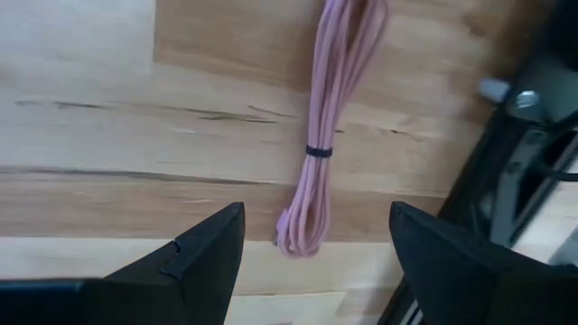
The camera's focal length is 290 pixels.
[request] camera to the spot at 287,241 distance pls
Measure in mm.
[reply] It's 203 mm away.
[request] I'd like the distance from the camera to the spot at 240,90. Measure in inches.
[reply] 6 in from the camera.
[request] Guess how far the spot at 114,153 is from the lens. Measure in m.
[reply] 0.15 m.
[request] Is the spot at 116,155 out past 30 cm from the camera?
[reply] no
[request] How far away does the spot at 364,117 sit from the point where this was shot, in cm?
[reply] Around 18 cm.
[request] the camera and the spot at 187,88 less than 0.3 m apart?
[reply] yes
